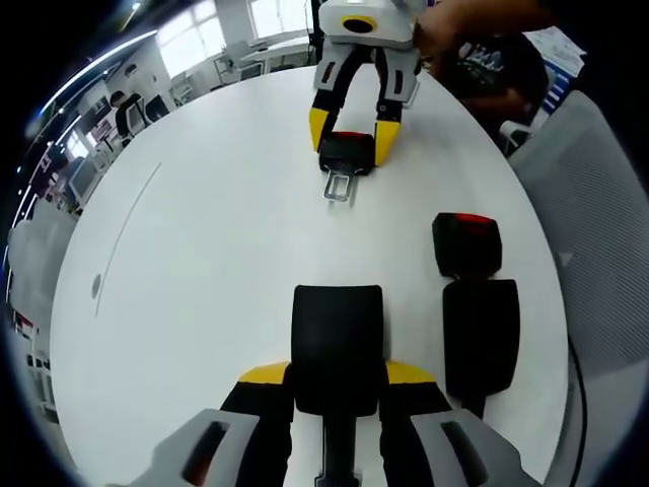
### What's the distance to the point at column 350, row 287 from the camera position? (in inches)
Roughly 4.5 inches

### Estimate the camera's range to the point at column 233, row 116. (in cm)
Roughly 30.3 centimetres

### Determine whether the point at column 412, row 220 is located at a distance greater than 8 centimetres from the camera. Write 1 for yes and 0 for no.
1

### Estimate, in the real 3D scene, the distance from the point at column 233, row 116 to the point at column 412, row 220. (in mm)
Roughly 366 millimetres

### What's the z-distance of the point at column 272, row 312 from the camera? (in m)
Roughly 0.148 metres

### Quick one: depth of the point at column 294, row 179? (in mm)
Roughly 203 millimetres

